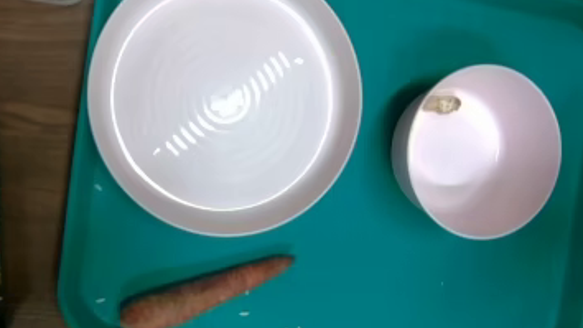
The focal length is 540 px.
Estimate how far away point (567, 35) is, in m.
0.427
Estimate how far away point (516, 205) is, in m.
0.399
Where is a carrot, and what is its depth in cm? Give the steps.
Pixel: (165, 309)
Edges: (121, 323), (284, 271)
Span in the image = sqrt((284 - 121)^2 + (323 - 271)^2) = 171 px
Physical span: about 11.8 cm
Distance = focal length * physical span / span in the image = 540 * 11.8 / 171 = 37.3 cm
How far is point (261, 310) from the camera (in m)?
0.391
